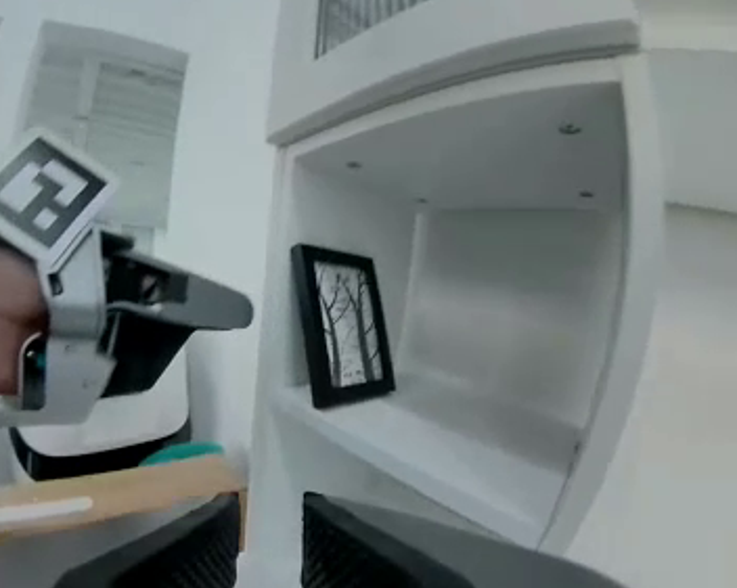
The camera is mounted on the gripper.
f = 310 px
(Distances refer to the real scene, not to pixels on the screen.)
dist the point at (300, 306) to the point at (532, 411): 0.30 metres.
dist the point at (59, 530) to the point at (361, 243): 0.70 metres.
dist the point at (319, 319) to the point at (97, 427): 0.67 metres.
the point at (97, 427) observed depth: 0.51 metres.
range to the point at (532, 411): 0.36 metres.
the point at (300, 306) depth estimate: 0.29 metres.
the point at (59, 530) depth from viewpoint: 0.29 metres.
